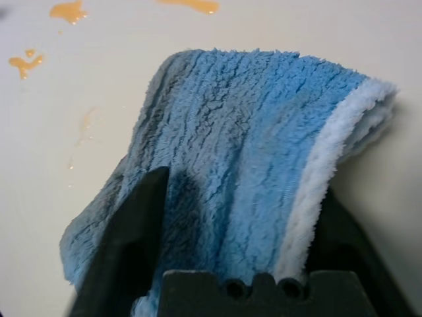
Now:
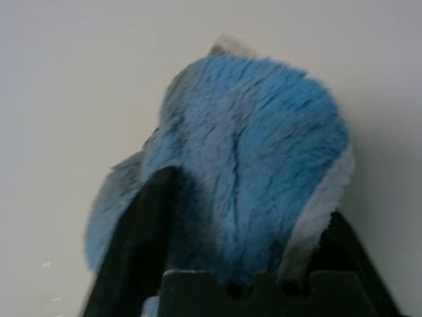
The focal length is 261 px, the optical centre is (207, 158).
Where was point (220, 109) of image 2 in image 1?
moved
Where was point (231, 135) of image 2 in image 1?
moved
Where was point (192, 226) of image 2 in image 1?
moved
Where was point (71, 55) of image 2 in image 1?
out of view
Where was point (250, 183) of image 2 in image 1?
moved
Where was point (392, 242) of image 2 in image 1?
out of view
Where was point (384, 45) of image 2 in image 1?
out of view
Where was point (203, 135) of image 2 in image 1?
moved
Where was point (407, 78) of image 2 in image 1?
out of view
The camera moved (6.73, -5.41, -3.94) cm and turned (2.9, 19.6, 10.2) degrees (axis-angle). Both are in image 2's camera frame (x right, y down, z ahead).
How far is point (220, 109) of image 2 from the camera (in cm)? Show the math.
In image 1: it moved, so can't triangulate
Depth by eye ≈ 11.1 cm
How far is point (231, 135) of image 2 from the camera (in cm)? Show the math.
In image 1: it moved, so can't triangulate
Depth by eye ≈ 10.5 cm
